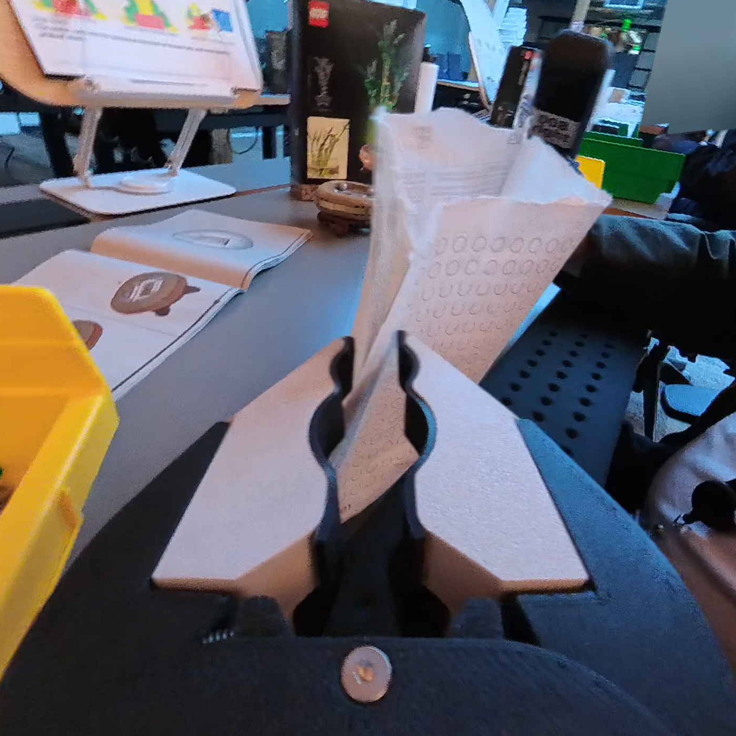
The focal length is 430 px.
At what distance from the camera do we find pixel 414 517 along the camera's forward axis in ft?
0.24

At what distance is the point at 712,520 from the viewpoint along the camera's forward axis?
0.28 metres

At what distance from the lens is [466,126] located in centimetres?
15.1

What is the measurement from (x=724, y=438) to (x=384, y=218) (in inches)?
14.11

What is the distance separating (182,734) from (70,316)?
389 millimetres

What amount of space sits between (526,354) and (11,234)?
556 mm

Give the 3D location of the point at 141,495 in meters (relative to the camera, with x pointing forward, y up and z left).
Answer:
(0.079, -0.023, 0.041)

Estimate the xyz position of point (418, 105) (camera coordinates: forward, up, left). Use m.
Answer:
(1.070, 0.654, -0.131)

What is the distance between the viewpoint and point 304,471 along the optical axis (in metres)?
0.08

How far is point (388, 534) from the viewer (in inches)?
8.03

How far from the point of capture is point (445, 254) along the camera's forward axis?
13.7 centimetres

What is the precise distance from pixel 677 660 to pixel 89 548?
87mm

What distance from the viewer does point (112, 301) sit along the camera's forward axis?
37.7 centimetres

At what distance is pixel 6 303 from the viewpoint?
0.616 feet

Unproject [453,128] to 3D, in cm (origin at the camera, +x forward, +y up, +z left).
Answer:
(14.9, 8.4, -3.0)

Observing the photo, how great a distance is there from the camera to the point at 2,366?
197 mm
